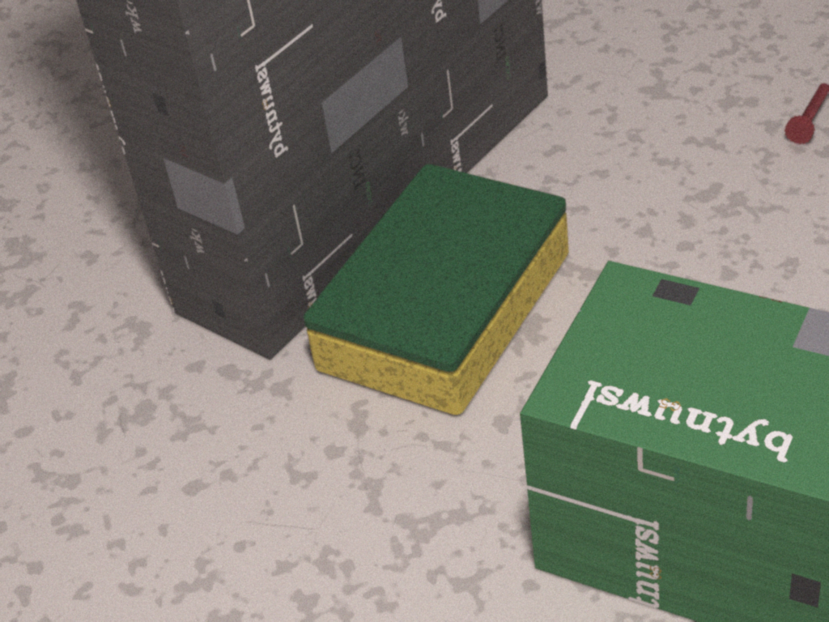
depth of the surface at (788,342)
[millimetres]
446mm
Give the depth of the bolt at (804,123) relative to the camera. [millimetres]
627mm
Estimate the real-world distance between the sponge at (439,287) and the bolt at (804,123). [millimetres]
185mm
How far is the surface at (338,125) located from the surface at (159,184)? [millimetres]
70mm
